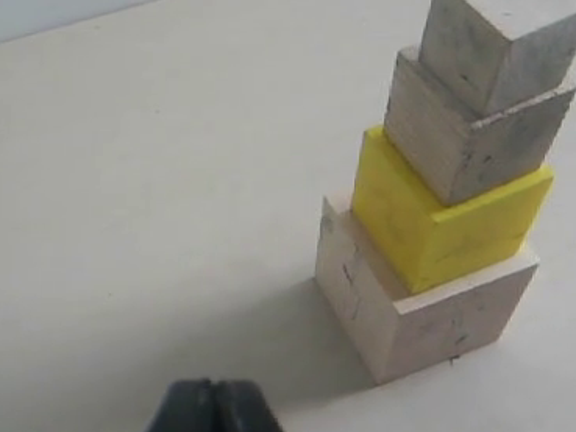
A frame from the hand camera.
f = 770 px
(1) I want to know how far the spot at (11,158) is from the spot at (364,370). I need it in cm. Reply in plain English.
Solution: Straight-line distance, the spot at (11,158) to the spot at (364,370): 28.5cm.
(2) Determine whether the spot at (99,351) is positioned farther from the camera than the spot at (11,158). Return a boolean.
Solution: False
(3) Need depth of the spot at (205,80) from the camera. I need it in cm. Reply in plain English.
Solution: From the lens, the spot at (205,80) is about 58.6cm away.
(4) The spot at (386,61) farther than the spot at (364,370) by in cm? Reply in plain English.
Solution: The front-to-back separation from the spot at (364,370) back to the spot at (386,61) is 16.6cm.
